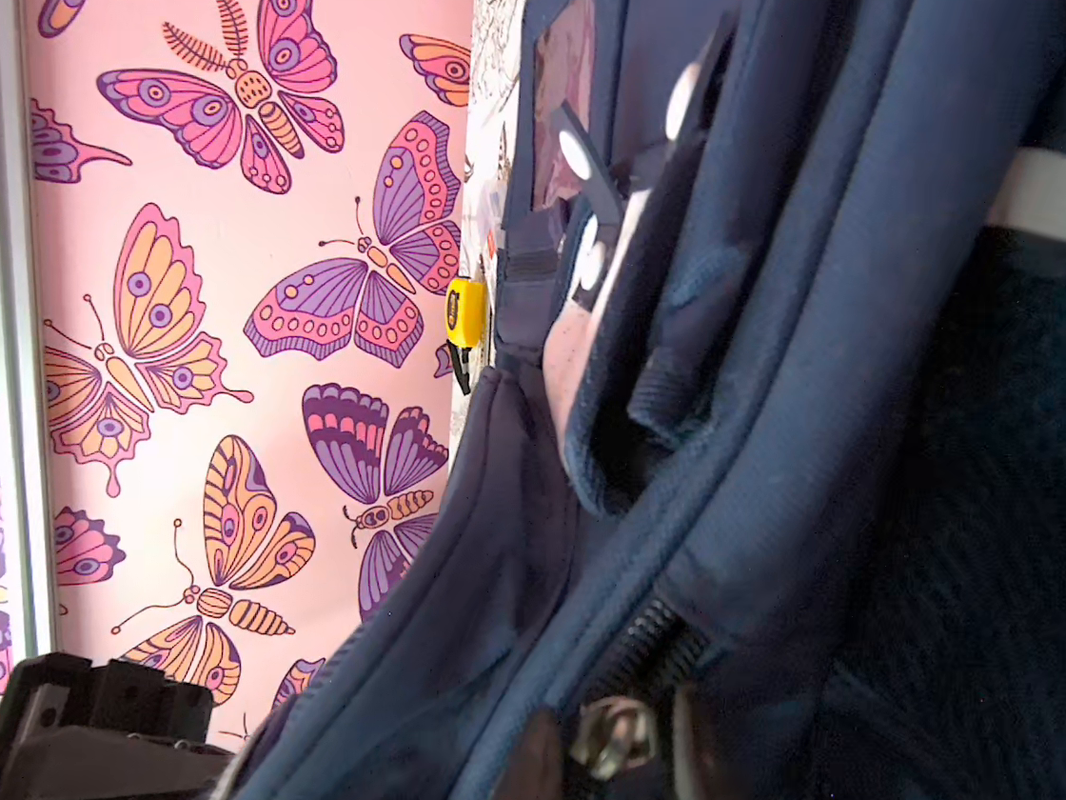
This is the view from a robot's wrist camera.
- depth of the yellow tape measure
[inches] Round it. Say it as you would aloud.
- Twenty-two inches
